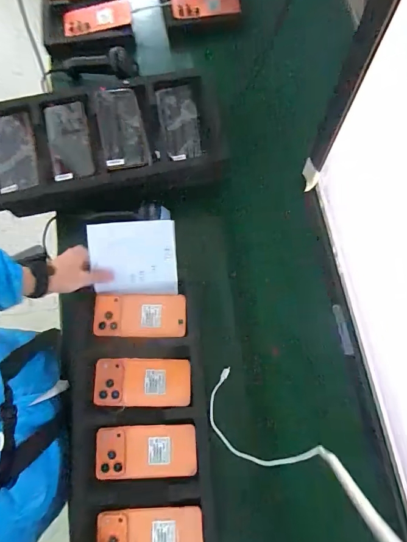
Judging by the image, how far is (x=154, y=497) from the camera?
567 millimetres

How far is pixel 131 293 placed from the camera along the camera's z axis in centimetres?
63.5

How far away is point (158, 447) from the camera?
1.911ft

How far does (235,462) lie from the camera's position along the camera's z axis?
57.0 centimetres

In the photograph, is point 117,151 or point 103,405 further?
point 117,151

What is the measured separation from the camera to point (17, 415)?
48.9 centimetres

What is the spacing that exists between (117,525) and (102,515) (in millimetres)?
28

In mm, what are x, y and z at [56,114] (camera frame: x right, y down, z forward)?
(-297, -313, 675)

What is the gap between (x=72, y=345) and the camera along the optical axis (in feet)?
2.010

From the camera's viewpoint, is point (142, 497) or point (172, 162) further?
point (172, 162)

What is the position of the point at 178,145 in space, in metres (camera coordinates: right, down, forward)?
(-0.054, -0.249, 0.682)

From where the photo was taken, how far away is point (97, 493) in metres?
0.564

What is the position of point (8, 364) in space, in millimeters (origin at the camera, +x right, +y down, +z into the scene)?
(-292, 138, 510)

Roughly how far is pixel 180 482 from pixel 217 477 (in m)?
0.061

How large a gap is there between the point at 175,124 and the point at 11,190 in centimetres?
33.9

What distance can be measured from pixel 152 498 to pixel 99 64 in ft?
2.958

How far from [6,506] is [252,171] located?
0.644 m

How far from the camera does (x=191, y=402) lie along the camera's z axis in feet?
1.962

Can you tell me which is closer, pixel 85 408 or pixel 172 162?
pixel 85 408

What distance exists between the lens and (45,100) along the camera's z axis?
2.241ft

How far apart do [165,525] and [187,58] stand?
103.8 centimetres
